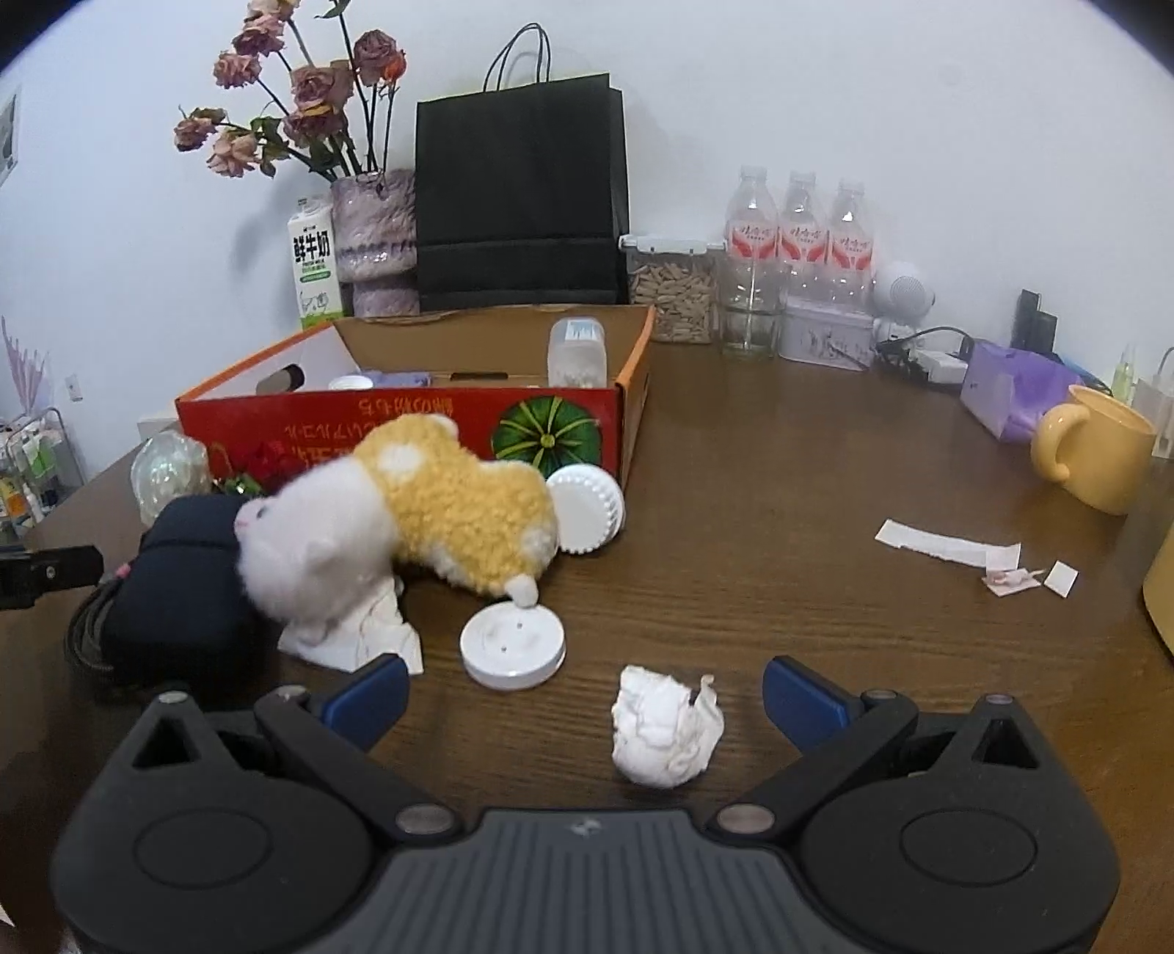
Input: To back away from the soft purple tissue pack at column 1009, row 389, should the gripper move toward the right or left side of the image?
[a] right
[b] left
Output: b
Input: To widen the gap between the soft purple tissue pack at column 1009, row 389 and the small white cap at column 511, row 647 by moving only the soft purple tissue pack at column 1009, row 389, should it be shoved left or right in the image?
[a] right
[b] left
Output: a
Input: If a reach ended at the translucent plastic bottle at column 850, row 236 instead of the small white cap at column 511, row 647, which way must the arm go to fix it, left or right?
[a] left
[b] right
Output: a
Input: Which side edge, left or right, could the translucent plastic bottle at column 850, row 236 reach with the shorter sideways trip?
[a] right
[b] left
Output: a
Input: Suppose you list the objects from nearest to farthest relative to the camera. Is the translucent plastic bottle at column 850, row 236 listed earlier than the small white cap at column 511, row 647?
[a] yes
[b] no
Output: b
